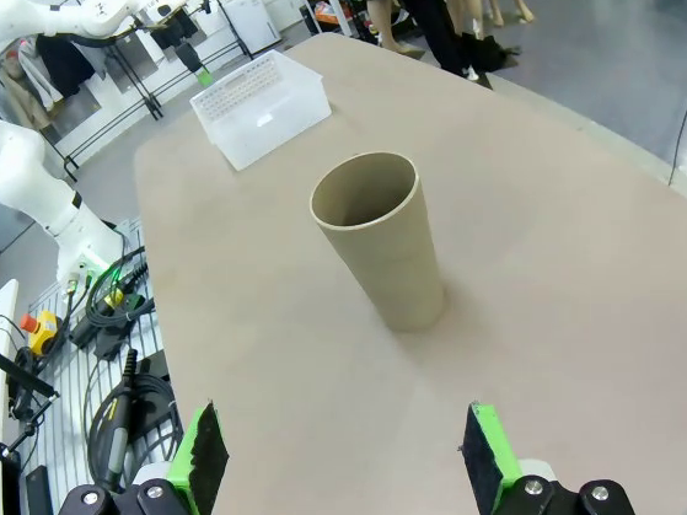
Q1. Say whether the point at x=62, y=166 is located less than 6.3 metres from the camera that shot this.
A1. yes

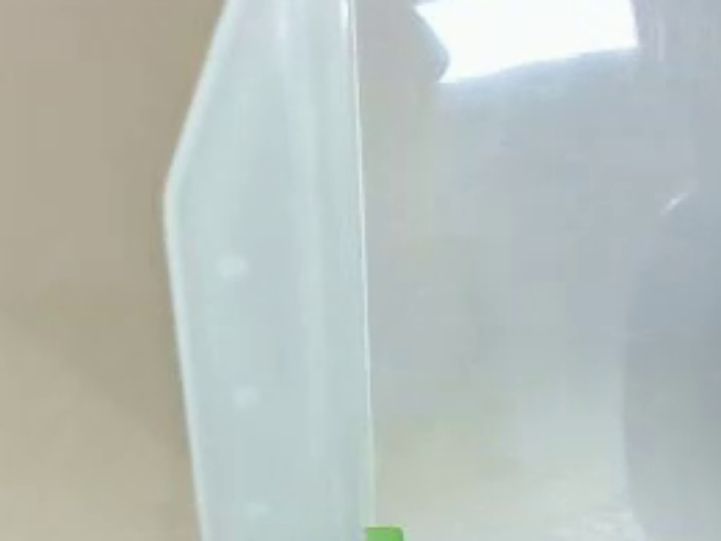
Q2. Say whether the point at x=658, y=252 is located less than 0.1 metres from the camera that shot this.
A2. no

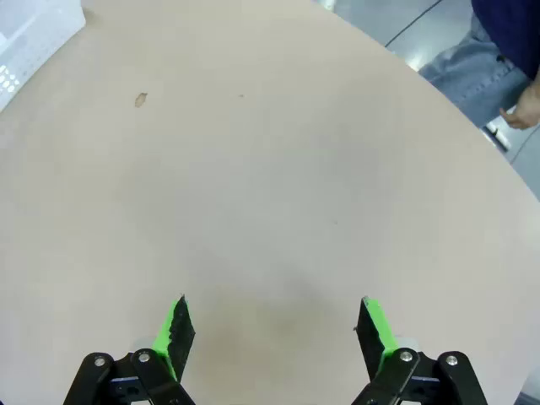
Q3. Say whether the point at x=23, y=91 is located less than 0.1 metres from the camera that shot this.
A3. no

